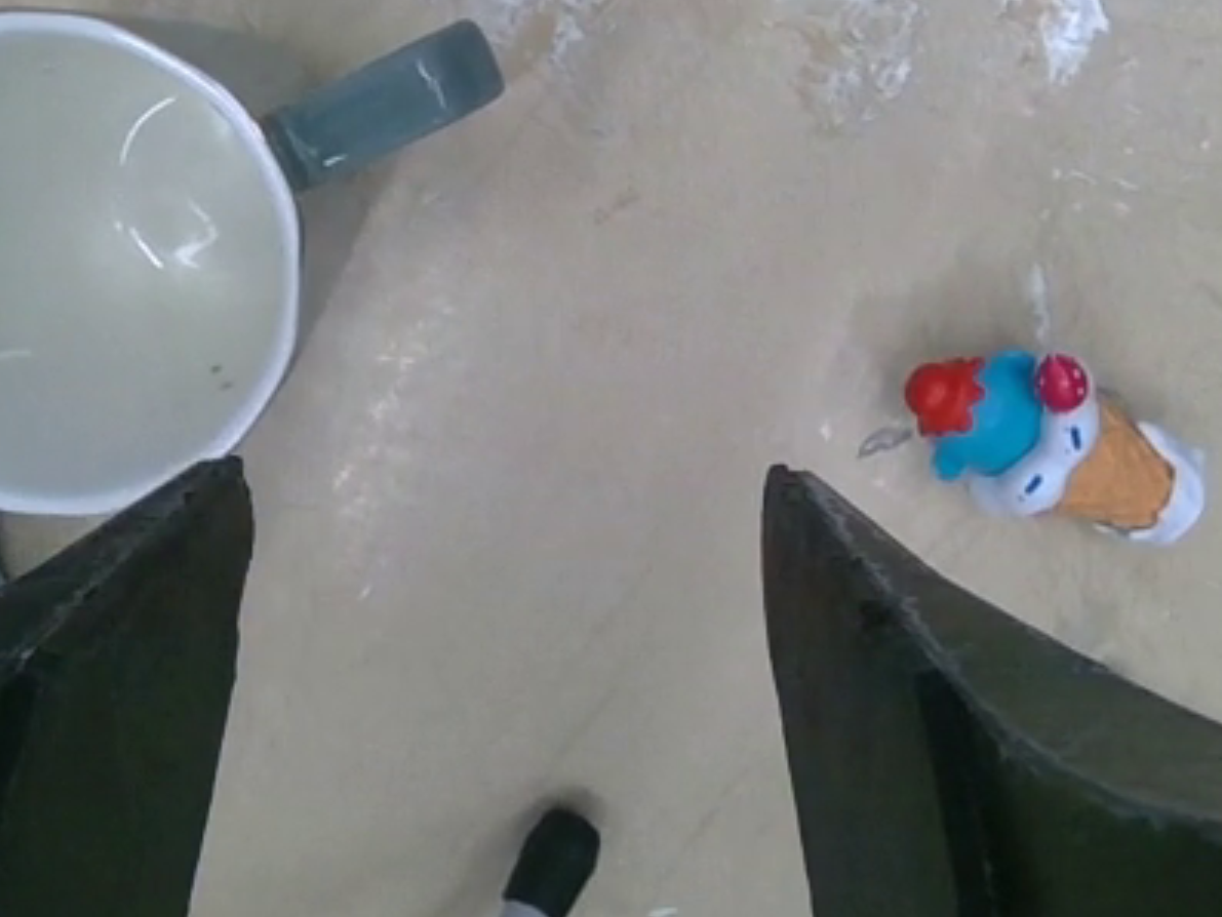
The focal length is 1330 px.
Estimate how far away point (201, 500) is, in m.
0.128
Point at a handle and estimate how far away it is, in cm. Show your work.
Position in the image: (432, 81)
Endpoints: (277, 158), (490, 54)
Apparent span = sqrt((490 - 277)**2 + (158 - 54)**2) = 237 px
True span ~ 4.0 cm
Distance from the camera = focal length * true span / apparent span = 1330 * 4.0 / 237 = 22.4 cm
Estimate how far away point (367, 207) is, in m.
0.321
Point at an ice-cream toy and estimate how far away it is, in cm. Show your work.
Position in the image: (1038, 441)
Endpoints: (1040, 514), (1072, 357)
Apparent span = sqrt((1072 - 1040)**2 + (514 - 357)**2) = 160 px
True span ~ 3.7 cm
Distance from the camera = focal length * true span / apparent span = 1330 * 3.7 / 160 = 30.8 cm
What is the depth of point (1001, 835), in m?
0.070
